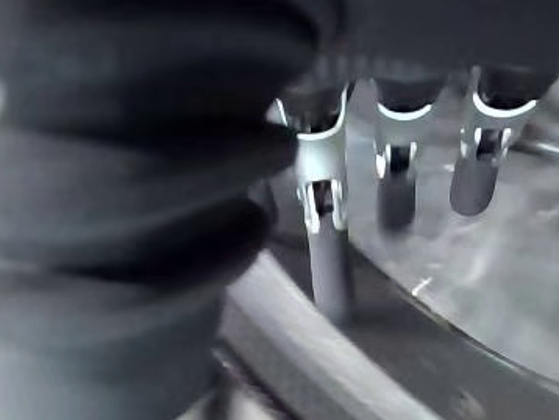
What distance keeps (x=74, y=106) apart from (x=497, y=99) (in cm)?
11.2

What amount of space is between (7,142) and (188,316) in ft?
0.141

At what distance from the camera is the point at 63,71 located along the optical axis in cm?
6.8

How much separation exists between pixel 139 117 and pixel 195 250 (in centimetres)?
2.8

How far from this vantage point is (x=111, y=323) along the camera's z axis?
0.088 meters

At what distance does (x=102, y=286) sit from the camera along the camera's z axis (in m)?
0.086

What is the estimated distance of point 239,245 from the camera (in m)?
0.099

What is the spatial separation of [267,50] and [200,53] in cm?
1.1

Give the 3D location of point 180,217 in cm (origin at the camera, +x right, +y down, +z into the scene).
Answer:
(-1.7, 0.2, 8.6)

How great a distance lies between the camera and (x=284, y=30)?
80mm

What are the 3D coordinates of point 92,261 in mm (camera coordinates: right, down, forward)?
(-31, 9, 85)

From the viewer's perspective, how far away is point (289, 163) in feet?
0.324

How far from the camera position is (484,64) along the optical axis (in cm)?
9.1

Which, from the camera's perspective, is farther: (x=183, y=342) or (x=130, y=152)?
(x=183, y=342)

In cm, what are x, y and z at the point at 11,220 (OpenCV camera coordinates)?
(-3.9, 0.2, 7.7)

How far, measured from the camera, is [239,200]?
102mm

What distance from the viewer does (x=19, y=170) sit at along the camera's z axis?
74 mm

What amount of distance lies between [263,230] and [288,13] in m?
0.042

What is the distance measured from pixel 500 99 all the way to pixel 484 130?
1.6 cm

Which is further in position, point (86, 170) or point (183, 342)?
point (183, 342)
